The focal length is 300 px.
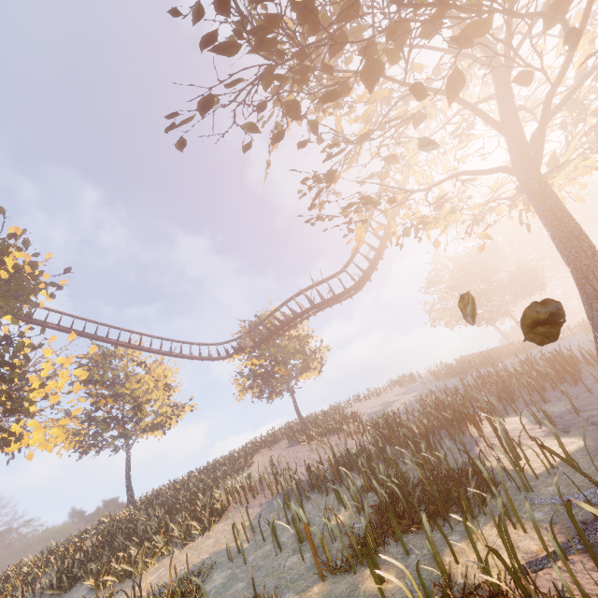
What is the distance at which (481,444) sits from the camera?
9227 mm

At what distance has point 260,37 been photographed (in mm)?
4676

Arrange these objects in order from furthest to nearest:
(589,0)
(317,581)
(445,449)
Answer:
1. (445,449)
2. (317,581)
3. (589,0)

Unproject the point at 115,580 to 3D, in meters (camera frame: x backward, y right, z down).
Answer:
(-10.91, -6.70, 10.28)

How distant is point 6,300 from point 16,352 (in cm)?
566

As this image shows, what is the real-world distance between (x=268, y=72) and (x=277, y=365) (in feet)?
70.3

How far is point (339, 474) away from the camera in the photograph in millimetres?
11438

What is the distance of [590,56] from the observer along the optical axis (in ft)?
12.2

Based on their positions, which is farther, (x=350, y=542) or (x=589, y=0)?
(x=350, y=542)

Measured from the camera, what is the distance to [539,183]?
5320 millimetres

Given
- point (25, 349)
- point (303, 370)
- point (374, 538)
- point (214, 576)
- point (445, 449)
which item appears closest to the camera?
point (374, 538)

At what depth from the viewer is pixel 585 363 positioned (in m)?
13.1

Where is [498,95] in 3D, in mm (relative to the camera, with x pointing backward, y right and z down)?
(-5824, 3886, -3959)

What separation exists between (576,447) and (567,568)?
4.61 m

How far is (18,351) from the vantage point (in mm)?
14484

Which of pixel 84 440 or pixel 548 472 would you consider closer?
pixel 548 472

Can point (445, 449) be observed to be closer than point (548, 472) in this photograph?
No

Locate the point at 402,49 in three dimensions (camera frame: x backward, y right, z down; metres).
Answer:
(-5.11, 1.76, -4.26)

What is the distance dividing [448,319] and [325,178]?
45050mm

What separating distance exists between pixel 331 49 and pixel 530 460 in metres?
9.59

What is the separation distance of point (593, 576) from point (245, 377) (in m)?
24.3

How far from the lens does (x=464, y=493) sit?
642cm

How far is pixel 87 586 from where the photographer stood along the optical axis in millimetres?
12039
